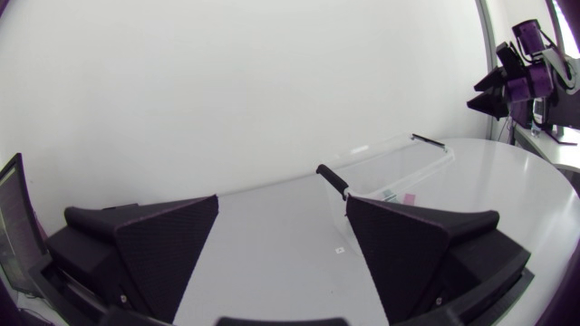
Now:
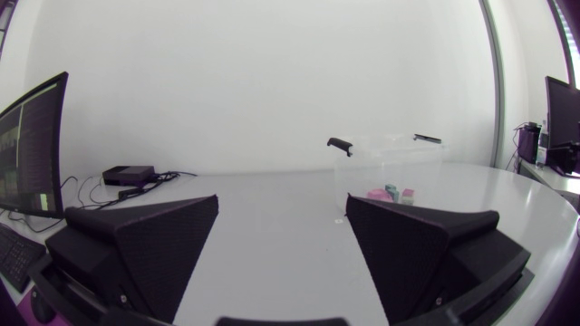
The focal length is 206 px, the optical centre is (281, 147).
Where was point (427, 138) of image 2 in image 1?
[427, 140]
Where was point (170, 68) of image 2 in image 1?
[125, 96]
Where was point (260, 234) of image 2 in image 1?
[262, 282]
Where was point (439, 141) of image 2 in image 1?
[443, 146]
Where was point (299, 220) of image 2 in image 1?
[298, 255]
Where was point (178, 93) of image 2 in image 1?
[140, 123]
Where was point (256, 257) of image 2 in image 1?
[263, 312]
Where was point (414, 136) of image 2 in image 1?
[412, 136]
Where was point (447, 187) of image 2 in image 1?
[447, 178]
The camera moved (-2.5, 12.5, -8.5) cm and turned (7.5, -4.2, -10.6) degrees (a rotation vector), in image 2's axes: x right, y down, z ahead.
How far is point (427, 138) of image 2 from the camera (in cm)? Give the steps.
In image 1: (427, 140)
Lens distortion: too large to triangulate
Depth by eye ≈ 45.8 cm
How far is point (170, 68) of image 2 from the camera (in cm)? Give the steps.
In image 1: (125, 96)
Lens distortion: too large to triangulate
Depth by eye ≈ 71.3 cm
